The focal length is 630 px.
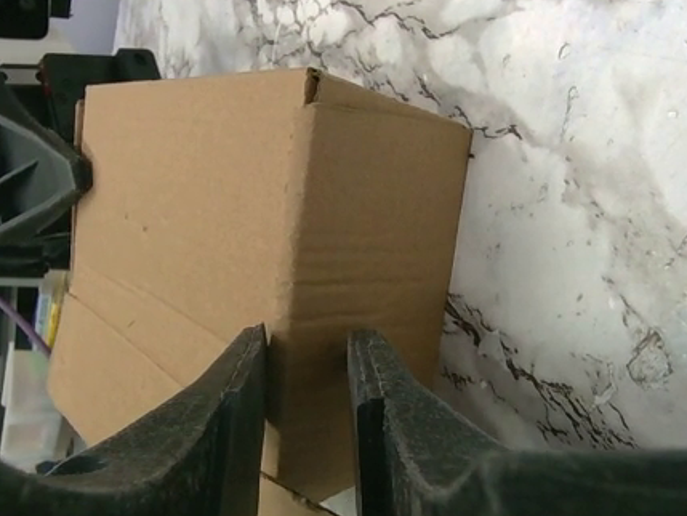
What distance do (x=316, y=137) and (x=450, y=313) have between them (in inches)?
2.48

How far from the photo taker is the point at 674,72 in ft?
0.376

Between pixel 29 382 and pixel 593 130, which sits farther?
pixel 29 382

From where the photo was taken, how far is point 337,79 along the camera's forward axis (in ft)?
0.455

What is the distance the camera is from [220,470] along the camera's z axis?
8.4 cm

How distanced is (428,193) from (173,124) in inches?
3.40

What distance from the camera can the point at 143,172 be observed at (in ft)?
0.703

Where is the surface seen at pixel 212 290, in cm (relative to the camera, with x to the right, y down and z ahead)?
(-3.6, 0.9, 17.1)

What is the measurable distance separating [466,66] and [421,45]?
24mm

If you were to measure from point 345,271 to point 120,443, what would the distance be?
76 millimetres

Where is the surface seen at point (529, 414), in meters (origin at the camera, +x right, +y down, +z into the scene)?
(0.042, 0.035, 0.143)

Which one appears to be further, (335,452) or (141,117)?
(141,117)

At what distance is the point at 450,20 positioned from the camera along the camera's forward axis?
0.571 ft

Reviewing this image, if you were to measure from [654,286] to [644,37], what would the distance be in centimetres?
4.8

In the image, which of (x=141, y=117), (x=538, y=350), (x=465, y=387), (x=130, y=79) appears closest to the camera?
(x=538, y=350)

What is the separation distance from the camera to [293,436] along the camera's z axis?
0.147 metres

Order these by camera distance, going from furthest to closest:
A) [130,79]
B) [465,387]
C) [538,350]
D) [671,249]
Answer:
1. [130,79]
2. [465,387]
3. [538,350]
4. [671,249]

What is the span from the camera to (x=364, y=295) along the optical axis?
0.500 feet

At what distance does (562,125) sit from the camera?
138mm

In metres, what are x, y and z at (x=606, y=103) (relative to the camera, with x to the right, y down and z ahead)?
(0.053, -0.031, 0.128)

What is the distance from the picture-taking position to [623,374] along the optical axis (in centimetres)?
12.2

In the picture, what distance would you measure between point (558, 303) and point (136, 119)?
15.7 cm

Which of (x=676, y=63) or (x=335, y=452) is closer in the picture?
(x=676, y=63)
